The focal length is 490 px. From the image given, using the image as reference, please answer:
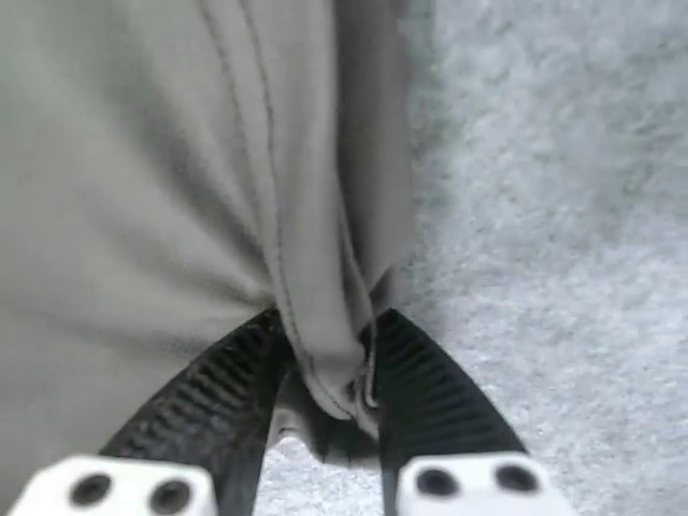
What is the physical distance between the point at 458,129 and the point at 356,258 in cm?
3.4

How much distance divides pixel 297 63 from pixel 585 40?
48 mm

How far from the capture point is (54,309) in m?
0.12

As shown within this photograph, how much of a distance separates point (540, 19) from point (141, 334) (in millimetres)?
113

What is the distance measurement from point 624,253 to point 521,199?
0.03 metres

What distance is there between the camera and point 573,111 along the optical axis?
8.9 centimetres

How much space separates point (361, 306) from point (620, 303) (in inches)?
2.46

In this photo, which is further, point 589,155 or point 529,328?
point 529,328

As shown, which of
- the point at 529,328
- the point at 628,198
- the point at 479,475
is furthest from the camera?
the point at 529,328

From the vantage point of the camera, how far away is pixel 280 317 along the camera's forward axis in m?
0.12

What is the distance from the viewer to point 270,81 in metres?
0.08

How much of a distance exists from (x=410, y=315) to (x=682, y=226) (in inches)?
2.41

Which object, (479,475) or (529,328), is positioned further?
(529,328)

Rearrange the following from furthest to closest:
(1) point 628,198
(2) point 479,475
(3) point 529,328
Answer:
(3) point 529,328
(1) point 628,198
(2) point 479,475

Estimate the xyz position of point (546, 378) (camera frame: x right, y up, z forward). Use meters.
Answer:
(0.057, -0.035, 0.135)

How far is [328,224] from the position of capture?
99 millimetres

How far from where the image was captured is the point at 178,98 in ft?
0.29

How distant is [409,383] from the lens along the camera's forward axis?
0.10 metres

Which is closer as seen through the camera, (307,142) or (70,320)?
(307,142)

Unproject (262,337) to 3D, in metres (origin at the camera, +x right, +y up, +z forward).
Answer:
(-0.018, -0.020, 0.114)

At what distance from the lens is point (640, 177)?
0.10 metres

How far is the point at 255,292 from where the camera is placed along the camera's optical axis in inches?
4.63

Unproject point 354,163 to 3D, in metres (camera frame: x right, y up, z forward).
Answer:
(0.003, 0.017, 0.094)
